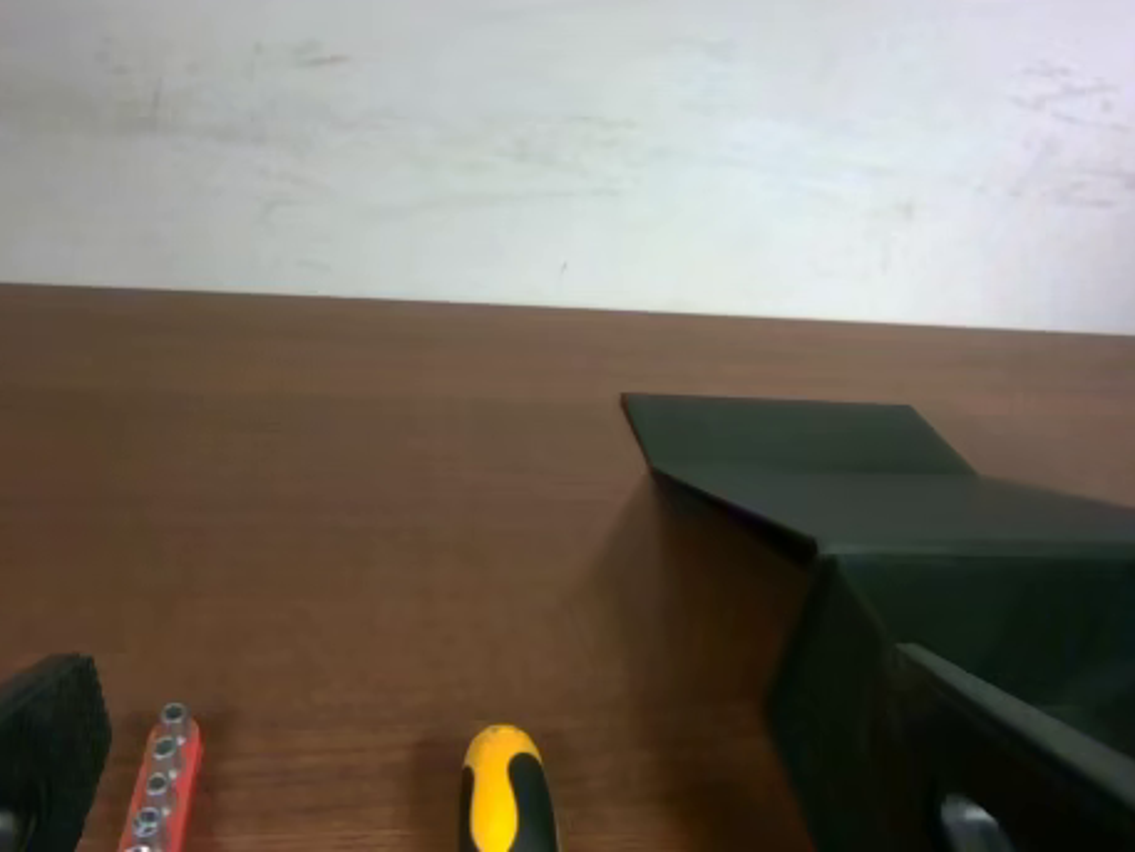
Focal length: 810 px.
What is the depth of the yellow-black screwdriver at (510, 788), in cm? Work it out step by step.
Actual span ≈ 2.6 cm
Edges: (463, 788), (547, 788)
Apparent span = 547 - 463 = 84 px
Distance from the camera = focal length * actual span / apparent span = 810 * 2.6 / 84 = 25.1 cm
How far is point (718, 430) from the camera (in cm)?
49.9
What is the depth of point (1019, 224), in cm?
65.6
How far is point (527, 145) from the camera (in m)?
0.581
